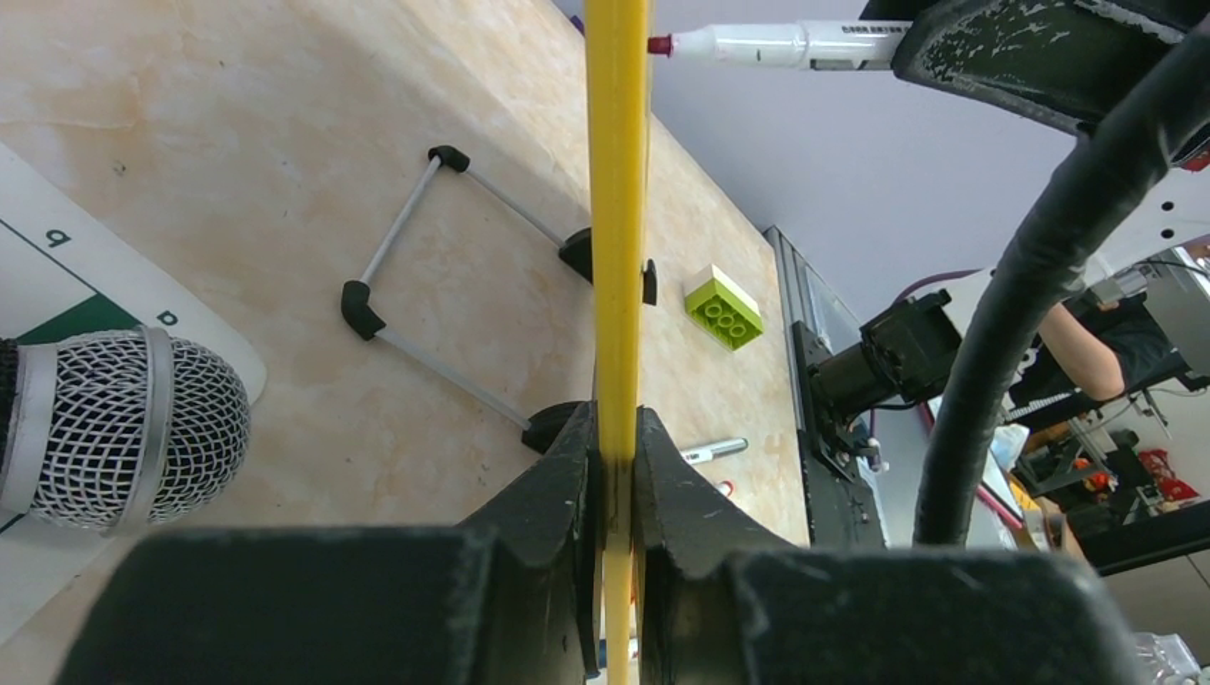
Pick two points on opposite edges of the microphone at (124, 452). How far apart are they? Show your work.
True size ≈ 4.8 cm
Endpoints: (124, 331), (124, 531)
Size in the image = 531 - 331 = 200 px
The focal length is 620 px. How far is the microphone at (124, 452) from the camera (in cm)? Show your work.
Depth = focal length × true size / size in the image = 620 × 4.8 / 200 = 14.9 cm
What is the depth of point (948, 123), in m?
0.741
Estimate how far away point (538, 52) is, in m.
0.562
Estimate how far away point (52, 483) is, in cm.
13.5
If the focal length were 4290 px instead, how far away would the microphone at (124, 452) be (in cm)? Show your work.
Depth = focal length × true size / size in the image = 4290 × 4.8 / 200 = 103.0 cm
